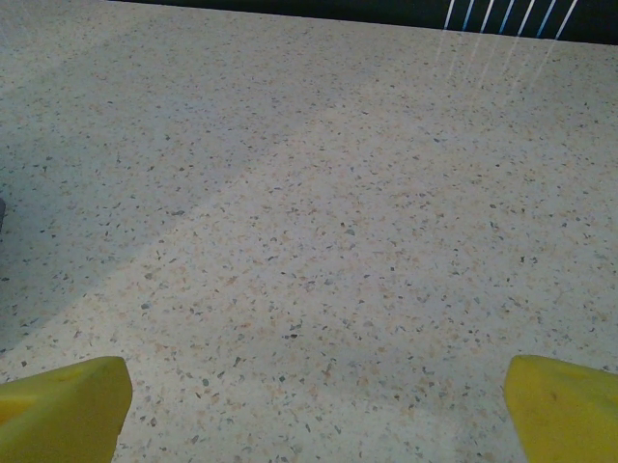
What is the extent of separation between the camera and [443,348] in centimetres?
17.4

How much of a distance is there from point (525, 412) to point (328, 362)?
9.4 centimetres

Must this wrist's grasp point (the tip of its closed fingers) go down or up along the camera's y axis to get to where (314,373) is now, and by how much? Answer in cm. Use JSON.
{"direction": "down", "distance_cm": 2.6}

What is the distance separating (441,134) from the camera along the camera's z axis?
10.78 inches

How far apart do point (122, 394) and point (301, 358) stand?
0.296 feet

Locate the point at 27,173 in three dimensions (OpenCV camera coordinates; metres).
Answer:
(-0.184, -0.041, 0.243)

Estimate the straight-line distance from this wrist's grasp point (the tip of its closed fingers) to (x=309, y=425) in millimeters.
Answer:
74

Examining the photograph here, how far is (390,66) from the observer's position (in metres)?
0.335

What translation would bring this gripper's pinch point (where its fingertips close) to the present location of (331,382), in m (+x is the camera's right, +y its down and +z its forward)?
(0.008, 0.029, 0.071)

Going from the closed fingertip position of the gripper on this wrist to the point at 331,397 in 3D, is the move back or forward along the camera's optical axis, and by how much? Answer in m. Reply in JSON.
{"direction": "forward", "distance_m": 0.067}

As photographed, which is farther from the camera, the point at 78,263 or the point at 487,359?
the point at 78,263

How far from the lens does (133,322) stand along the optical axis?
180 millimetres

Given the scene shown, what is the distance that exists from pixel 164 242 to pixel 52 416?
0.484ft

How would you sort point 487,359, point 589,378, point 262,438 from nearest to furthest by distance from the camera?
point 589,378, point 262,438, point 487,359

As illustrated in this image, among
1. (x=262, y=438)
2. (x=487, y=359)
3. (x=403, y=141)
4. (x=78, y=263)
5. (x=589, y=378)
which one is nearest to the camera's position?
(x=589, y=378)

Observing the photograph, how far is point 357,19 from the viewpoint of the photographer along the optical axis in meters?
0.408

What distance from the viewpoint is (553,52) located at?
355 millimetres

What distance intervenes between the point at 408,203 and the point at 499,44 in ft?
0.806

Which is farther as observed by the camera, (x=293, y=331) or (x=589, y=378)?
(x=293, y=331)

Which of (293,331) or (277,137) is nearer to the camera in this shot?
(293,331)

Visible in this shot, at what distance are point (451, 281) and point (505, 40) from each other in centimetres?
30.0

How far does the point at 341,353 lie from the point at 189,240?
0.104m

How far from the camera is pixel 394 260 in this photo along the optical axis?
20.4cm

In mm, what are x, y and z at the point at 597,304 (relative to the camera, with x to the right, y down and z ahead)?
(145, 35, 189)

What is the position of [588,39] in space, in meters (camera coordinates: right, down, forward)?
(0.283, -0.200, 0.381)

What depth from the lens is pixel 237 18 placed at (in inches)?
15.43

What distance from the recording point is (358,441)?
15.0 cm
